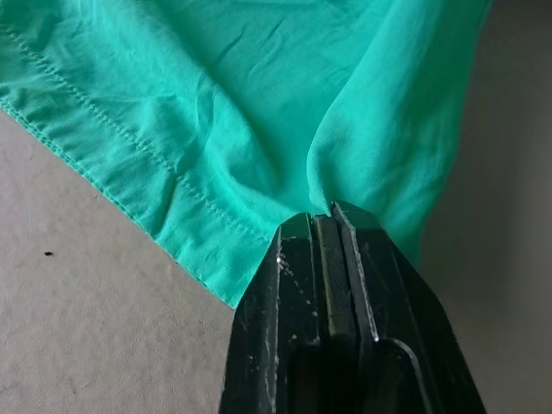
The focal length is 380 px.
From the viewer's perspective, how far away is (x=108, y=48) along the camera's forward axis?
166 mm

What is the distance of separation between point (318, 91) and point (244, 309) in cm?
12.0

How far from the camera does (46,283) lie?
13.2 cm

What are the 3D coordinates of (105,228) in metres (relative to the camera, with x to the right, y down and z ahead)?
(-0.061, 0.008, 0.139)

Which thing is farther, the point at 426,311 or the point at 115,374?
the point at 115,374

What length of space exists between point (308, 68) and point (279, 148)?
0.051 m

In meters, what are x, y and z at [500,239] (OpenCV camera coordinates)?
(0.088, 0.013, 0.146)

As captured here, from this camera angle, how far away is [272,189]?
127 mm

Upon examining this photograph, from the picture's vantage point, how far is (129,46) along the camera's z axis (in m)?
0.165

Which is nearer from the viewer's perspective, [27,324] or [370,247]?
[370,247]

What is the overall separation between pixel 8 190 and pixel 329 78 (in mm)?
137

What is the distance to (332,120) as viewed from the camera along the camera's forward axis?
11.9 cm

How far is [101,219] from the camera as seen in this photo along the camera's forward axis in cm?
14.0

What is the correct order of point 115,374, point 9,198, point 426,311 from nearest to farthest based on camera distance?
point 426,311, point 115,374, point 9,198

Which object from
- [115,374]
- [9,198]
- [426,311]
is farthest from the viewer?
[9,198]

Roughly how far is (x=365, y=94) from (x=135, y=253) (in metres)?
0.094

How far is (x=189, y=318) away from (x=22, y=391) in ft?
0.169

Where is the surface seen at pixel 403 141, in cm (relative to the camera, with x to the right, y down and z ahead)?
(3.9, -2.0, 11.4)

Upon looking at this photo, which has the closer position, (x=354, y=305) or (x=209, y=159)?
(x=354, y=305)

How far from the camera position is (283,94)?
6.25 inches

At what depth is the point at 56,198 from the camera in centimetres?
14.5

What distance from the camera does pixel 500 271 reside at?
140 millimetres

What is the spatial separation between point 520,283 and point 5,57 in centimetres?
22.2
